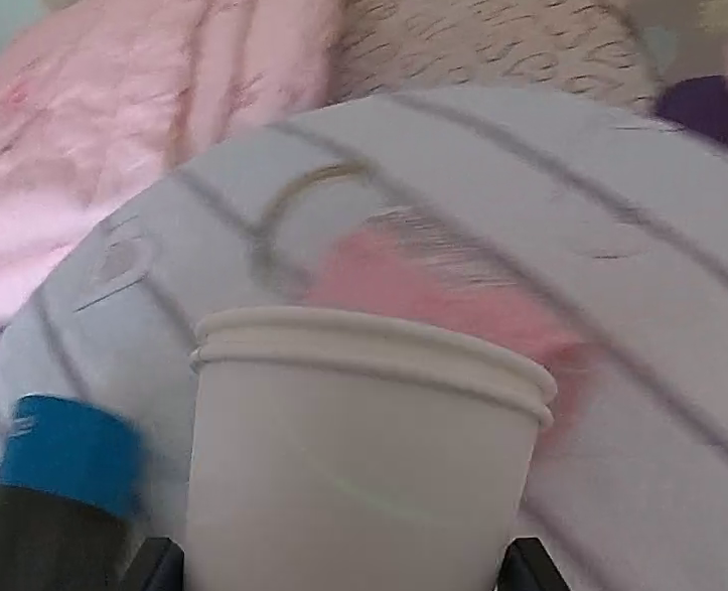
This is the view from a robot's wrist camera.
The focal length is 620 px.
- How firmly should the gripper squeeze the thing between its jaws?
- gently, to avoid crushing it
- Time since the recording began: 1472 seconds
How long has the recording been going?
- 1472 seconds
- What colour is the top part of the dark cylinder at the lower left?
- blue
- The striped table at (704, 349) vs pixel (205, 202), which is nearer the lens?
- The closer one is the striped table at (704, 349).
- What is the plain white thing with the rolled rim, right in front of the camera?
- a paper cup
